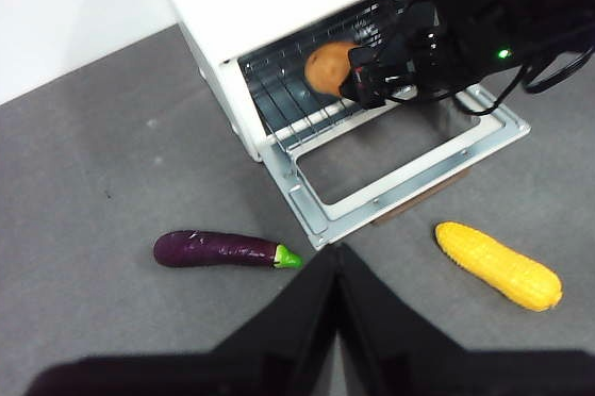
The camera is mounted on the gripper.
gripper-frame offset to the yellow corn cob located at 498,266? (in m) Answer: The fingertips will meet the yellow corn cob located at 498,266 after a gripper-frame move of 0.162 m right, 0.198 m down and 0.314 m forward.
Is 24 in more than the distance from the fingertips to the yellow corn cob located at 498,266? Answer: Yes.
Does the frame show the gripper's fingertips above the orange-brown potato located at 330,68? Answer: No.
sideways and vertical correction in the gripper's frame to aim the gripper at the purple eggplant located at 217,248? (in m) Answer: The in-plane displacement from the gripper axis to the purple eggplant located at 217,248 amounts to 0.133 m left and 0.209 m down.
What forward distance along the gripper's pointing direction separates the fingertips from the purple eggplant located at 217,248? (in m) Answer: The purple eggplant located at 217,248: 0.367 m.
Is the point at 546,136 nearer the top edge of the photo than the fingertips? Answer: Yes.
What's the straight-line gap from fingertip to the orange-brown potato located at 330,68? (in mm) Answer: The fingertips are 430 mm from the orange-brown potato located at 330,68.
